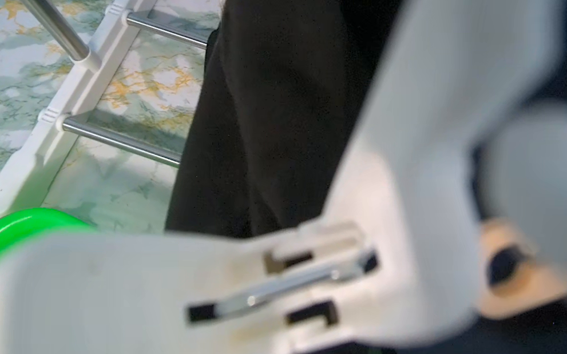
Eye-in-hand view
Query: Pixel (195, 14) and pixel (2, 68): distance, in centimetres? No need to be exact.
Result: I'd say 27 cm.
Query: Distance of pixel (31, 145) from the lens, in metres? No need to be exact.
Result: Its depth is about 0.47 m.
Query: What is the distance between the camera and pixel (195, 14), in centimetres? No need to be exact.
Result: 57 cm, roughly.
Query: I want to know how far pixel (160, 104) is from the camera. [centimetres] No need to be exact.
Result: Looks like 53 cm.
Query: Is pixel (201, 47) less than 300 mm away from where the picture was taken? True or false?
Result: false
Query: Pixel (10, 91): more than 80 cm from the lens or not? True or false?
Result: false
